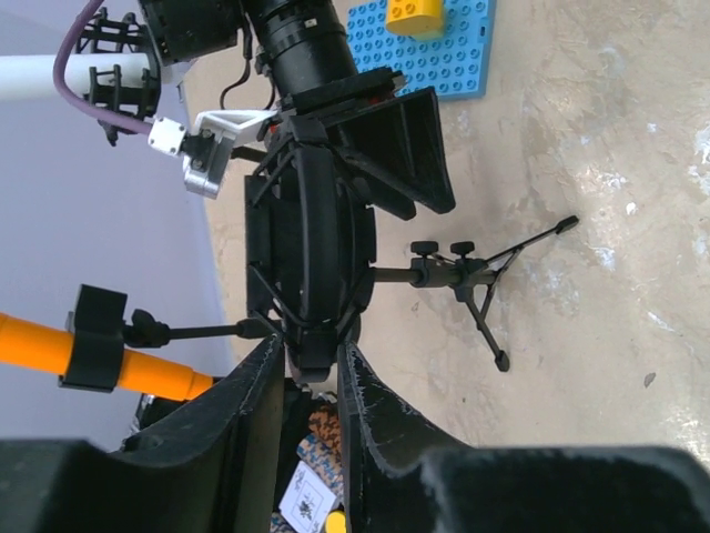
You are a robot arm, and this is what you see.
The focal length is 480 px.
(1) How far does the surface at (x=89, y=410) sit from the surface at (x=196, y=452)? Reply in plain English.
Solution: The distance from the surface at (x=196, y=452) to the surface at (x=89, y=410) is 0.669 metres.
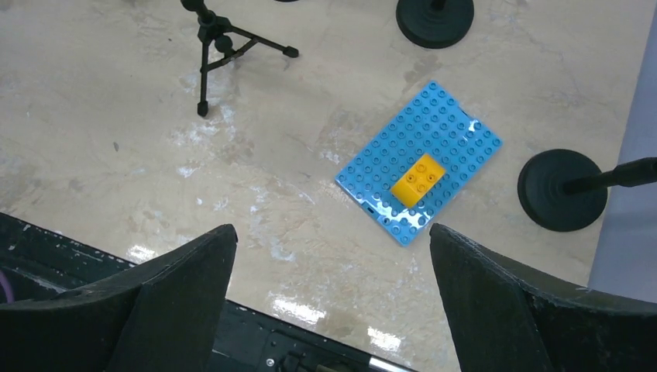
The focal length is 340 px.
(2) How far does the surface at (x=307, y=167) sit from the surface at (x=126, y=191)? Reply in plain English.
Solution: The distance from the surface at (x=126, y=191) to the surface at (x=307, y=167) is 0.258 metres.
